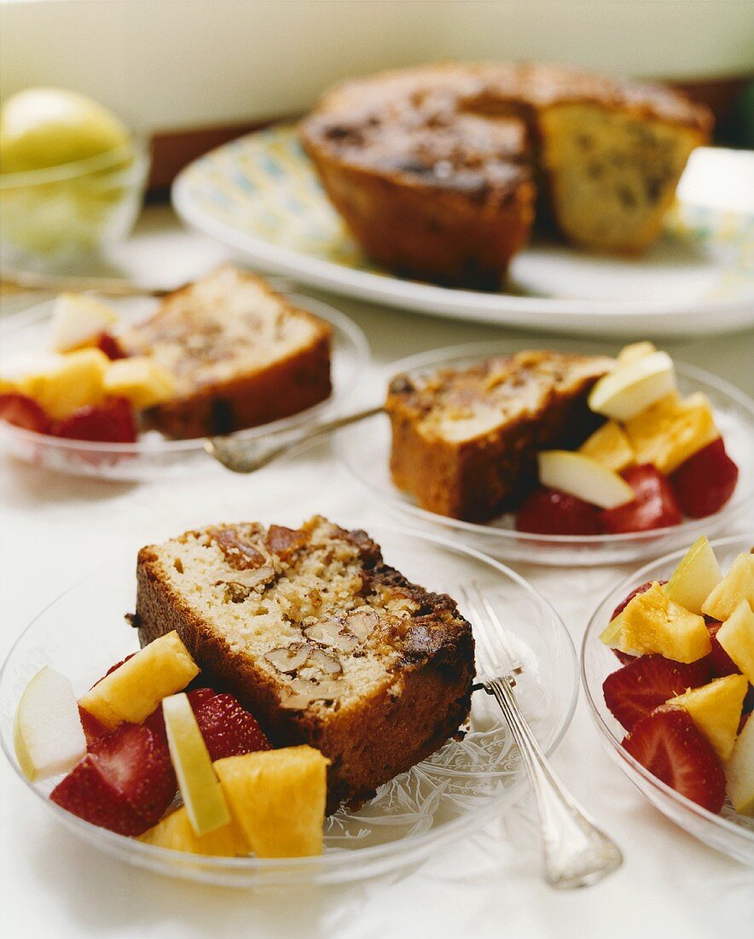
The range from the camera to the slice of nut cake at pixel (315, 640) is 19.0 inches.
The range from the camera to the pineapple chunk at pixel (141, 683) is 18.3 inches.
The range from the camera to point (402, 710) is 18.4 inches.
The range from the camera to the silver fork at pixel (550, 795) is 17.3 inches.
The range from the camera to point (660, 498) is 23.0 inches.
